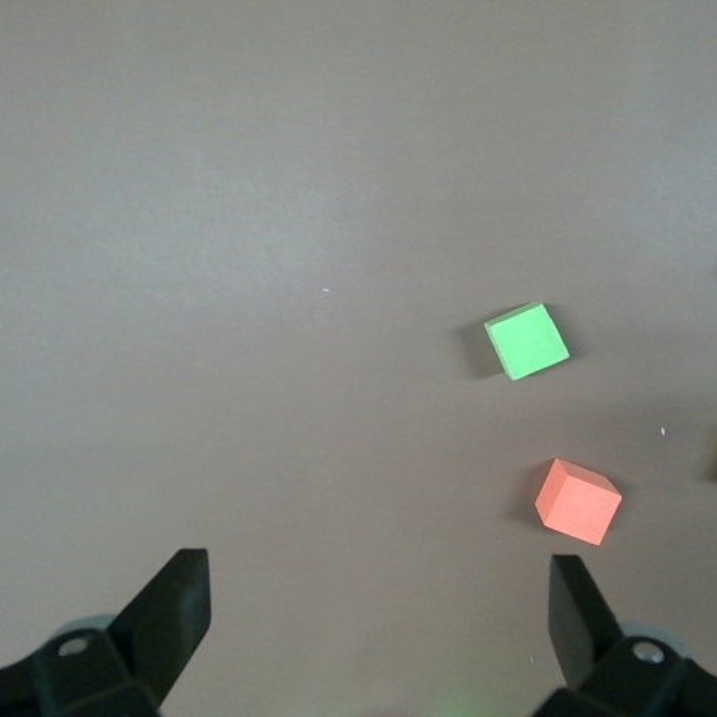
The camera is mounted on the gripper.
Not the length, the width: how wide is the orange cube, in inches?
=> 3.2 inches
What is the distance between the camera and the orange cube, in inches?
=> 23.5 inches
